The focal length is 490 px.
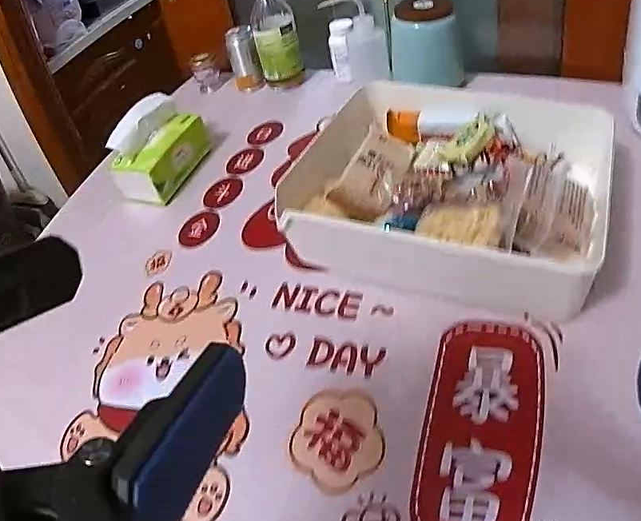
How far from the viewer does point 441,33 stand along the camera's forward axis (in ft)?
2.038

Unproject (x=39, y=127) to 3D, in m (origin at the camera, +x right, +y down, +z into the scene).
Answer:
(-0.906, -0.370, 1.311)

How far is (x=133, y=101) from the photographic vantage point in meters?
1.678

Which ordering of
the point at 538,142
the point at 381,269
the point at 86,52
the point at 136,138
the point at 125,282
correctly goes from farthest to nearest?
1. the point at 86,52
2. the point at 136,138
3. the point at 125,282
4. the point at 538,142
5. the point at 381,269

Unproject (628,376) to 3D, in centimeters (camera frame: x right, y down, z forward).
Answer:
(25.5, 10.8, 34.9)

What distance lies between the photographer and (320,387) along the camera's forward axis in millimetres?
428

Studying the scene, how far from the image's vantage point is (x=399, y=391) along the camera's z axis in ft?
1.335

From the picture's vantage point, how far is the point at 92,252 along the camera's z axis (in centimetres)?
63.4

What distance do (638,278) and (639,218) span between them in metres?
0.088

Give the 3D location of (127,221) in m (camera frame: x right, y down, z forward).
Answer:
(-0.279, -0.048, 0.661)

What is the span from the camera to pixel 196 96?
2.887 feet

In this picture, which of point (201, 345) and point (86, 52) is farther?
point (86, 52)

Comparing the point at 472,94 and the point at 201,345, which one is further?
the point at 472,94

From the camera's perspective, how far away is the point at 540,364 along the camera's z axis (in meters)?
0.383

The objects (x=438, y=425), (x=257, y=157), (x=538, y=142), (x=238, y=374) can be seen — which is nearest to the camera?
(x=238, y=374)

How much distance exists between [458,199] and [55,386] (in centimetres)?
50.9

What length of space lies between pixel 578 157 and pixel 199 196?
49.6cm

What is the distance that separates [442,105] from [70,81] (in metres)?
1.361

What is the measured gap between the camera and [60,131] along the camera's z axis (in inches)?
52.75

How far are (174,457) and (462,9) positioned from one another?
0.796 metres

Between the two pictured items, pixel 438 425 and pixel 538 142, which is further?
pixel 538 142

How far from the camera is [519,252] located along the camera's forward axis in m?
0.433

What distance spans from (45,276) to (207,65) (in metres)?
0.826
